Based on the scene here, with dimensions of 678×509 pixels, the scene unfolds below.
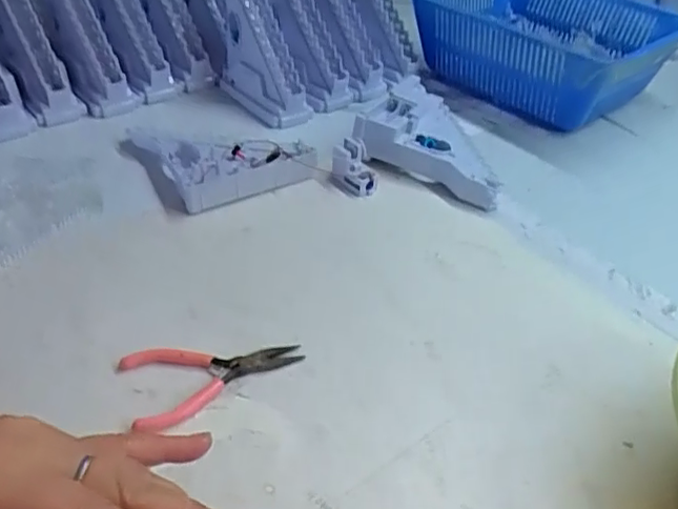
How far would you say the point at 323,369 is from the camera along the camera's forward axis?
442 mm

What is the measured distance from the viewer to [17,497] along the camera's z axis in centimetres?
21.1

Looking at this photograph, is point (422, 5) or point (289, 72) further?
point (422, 5)

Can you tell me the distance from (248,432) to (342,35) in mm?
490

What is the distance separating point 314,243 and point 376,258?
2.18 inches

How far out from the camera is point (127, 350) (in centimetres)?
43.8

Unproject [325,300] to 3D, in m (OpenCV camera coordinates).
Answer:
(-0.011, 0.036, 0.495)

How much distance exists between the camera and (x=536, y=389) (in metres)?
0.441

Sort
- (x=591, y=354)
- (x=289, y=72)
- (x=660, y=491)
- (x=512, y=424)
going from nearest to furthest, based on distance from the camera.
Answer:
1. (x=660, y=491)
2. (x=512, y=424)
3. (x=591, y=354)
4. (x=289, y=72)

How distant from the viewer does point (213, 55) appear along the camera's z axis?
733 millimetres

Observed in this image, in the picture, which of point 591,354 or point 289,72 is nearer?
point 591,354

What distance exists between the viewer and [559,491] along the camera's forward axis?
0.383 metres

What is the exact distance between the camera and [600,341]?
47.3cm

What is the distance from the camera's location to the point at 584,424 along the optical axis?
420 mm

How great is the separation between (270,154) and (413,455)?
329 mm

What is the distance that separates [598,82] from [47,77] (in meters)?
0.573

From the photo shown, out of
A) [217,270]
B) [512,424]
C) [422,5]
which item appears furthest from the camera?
[422,5]

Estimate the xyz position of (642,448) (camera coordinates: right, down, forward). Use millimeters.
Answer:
(194, 124, 403)

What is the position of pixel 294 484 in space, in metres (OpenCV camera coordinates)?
(-0.026, 0.134, 0.370)

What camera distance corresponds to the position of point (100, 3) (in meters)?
0.695

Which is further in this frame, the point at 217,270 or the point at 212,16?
the point at 212,16

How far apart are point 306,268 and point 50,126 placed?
0.330 m

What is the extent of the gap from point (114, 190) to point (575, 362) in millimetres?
417
